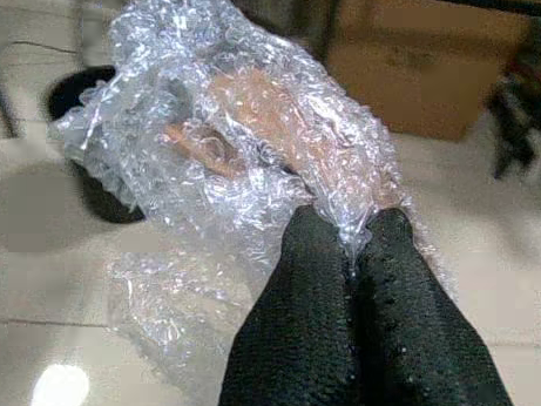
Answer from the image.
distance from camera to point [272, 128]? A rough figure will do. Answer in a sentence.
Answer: The depth is 12 cm.
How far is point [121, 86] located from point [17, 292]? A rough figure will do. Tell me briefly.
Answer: Straight line: 94 cm.
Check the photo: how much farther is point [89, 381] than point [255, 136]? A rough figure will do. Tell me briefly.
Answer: Approximately 75 cm.
